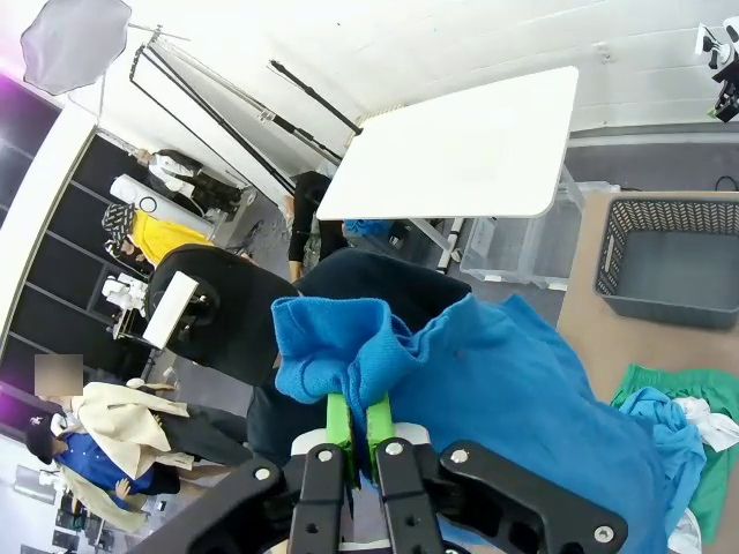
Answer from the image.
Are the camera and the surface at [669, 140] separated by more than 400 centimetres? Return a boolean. False
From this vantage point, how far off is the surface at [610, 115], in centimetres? 178.9 centimetres
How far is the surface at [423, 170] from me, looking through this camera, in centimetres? 147.6 centimetres
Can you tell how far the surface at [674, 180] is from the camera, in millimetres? 1556 millimetres
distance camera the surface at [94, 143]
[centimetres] 549.0 centimetres
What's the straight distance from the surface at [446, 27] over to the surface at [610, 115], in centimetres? 95.2 centimetres
